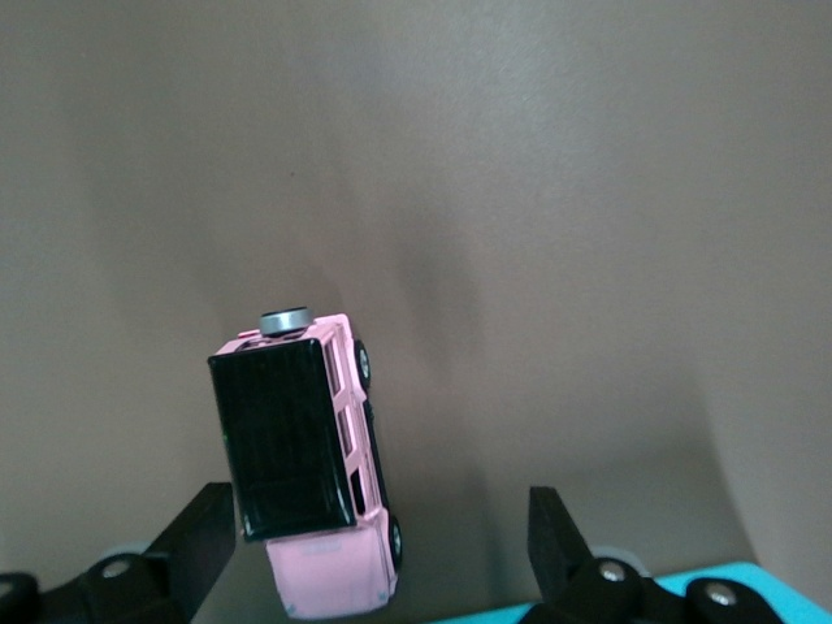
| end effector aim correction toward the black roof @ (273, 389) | Left 0.034 metres, then up 0.037 metres. |
